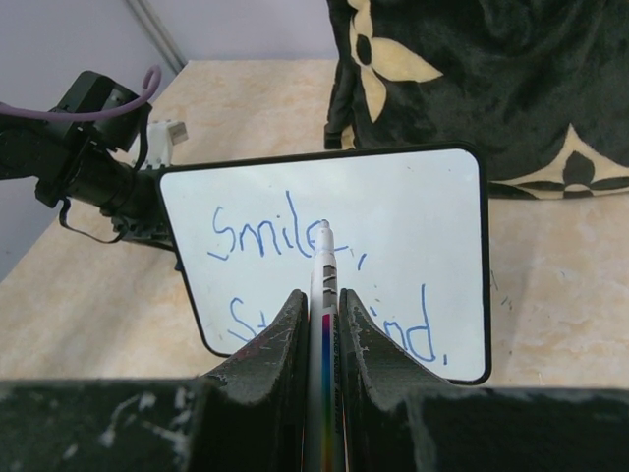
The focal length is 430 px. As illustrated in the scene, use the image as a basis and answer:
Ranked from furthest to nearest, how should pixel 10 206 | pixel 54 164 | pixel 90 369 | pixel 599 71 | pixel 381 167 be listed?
pixel 10 206, pixel 90 369, pixel 54 164, pixel 599 71, pixel 381 167

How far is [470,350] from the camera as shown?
1.143ft

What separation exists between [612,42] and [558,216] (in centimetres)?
17.8

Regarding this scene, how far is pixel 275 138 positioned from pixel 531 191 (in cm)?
39.7

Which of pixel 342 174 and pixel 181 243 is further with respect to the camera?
pixel 181 243

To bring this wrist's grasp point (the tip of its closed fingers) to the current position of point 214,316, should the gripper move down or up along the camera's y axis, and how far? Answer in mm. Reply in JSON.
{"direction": "down", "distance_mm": 63}

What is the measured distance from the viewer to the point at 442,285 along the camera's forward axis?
33.6 cm

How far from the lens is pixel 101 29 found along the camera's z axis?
0.835 m

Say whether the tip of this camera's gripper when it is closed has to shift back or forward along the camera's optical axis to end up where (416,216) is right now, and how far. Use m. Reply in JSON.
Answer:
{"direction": "forward", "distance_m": 0.175}

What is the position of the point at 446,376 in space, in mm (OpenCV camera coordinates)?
(117, 123, 367)

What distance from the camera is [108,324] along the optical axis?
58.5 cm

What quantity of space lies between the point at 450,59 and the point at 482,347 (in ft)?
0.817

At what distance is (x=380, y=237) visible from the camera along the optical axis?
342 mm

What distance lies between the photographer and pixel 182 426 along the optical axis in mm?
32

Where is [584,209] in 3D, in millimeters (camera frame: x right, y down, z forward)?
(293, -28, 443)

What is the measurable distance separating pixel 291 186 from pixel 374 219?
0.248 feet

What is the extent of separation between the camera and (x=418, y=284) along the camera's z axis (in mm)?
345

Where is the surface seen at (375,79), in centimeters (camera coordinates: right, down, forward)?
(6.6, -16.8, 45.2)

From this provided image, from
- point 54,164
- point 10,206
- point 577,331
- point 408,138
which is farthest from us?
point 10,206

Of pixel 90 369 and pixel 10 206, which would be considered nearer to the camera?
pixel 90 369

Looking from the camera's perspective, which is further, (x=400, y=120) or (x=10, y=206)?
(x=10, y=206)

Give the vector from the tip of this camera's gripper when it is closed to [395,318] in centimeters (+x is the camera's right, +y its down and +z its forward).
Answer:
(6.6, 5.0, 21.7)

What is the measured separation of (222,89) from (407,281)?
633mm

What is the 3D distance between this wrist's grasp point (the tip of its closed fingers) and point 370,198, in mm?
195

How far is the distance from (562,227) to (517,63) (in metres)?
0.193

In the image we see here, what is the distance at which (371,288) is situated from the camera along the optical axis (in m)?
0.363

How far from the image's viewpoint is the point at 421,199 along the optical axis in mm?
317
